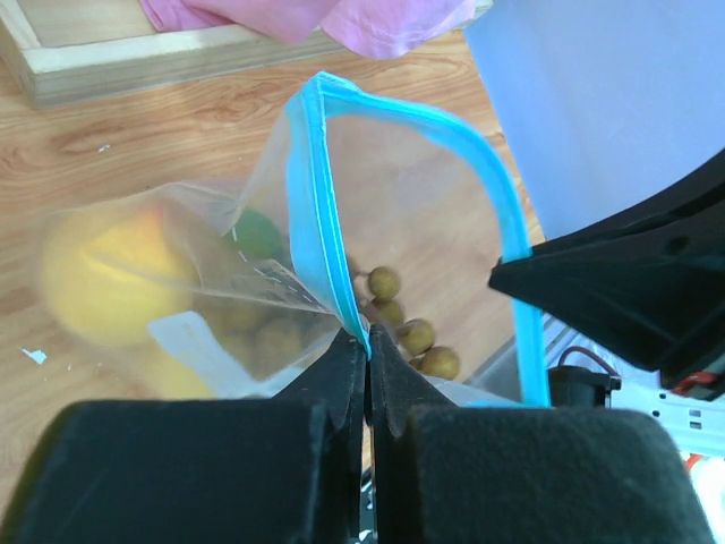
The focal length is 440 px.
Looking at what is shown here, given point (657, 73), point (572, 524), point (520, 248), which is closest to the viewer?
point (572, 524)

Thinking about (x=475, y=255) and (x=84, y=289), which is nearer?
(x=84, y=289)

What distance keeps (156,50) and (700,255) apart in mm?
357

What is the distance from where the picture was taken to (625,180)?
24.83 inches

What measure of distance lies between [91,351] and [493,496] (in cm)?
35.2

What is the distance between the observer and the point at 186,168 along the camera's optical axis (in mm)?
374

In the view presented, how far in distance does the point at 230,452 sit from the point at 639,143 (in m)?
0.71

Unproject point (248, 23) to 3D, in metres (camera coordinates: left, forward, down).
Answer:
(0.097, 0.353, -0.204)

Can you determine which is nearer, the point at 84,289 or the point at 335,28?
the point at 335,28

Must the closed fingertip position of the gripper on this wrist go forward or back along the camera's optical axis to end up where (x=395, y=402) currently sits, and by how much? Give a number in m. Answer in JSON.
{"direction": "back", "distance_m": 0.069}

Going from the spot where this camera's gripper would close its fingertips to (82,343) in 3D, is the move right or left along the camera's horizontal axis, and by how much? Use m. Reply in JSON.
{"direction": "left", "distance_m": 0.203}

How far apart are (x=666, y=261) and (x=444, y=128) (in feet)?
0.31

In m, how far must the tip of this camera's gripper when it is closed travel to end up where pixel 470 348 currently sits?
0.42

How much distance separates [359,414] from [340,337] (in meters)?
0.05

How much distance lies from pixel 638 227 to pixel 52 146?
1.230 ft

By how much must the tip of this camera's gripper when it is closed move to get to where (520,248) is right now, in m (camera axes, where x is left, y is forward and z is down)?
(-0.069, 0.052, -0.031)

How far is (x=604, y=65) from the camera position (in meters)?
0.59

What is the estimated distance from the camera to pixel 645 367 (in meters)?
0.19

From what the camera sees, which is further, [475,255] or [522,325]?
[475,255]

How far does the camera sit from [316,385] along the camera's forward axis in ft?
0.29

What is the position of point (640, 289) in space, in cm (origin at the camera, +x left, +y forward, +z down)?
(-10.9, 17.7, 0.5)

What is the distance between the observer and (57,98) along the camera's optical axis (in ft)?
1.03

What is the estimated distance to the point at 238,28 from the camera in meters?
0.36

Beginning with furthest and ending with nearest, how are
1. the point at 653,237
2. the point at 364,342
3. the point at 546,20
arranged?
the point at 546,20, the point at 653,237, the point at 364,342

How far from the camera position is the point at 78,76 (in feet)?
0.99

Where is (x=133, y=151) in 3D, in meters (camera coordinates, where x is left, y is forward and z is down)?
(0.189, 0.351, -0.100)

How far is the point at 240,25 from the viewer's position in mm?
365
